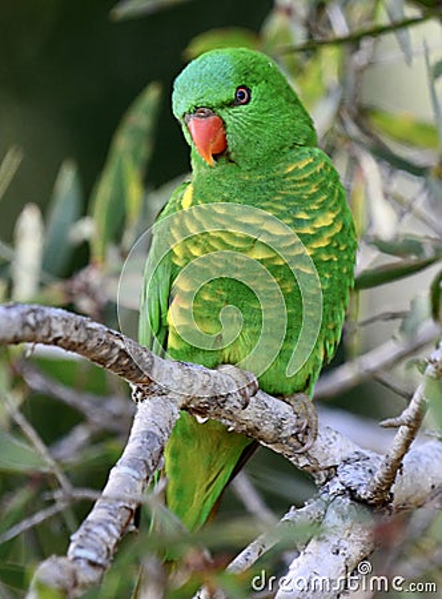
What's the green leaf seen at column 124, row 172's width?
About 1.8 centimetres.
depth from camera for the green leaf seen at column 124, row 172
Roughly 63.9 centimetres.
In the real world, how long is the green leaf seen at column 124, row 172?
I'd say 8.5 centimetres.
